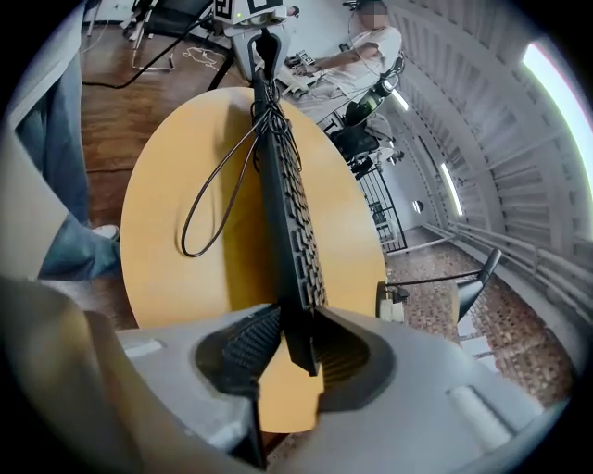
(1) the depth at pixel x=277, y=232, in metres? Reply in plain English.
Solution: Pixel x=277, y=232 sits 0.110 metres from the camera.
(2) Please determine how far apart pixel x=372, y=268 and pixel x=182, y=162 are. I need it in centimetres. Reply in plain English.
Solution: Pixel x=372, y=268 and pixel x=182, y=162 are 59.8 centimetres apart.
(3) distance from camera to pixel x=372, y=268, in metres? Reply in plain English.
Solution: Looking through the camera, pixel x=372, y=268 is about 0.501 metres away.
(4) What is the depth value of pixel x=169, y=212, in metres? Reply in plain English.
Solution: In this image, the depth of pixel x=169, y=212 is roughly 0.091 metres.
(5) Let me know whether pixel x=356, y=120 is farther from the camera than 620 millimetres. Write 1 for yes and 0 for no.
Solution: 1
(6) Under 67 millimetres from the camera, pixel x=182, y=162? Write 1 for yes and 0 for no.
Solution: 0
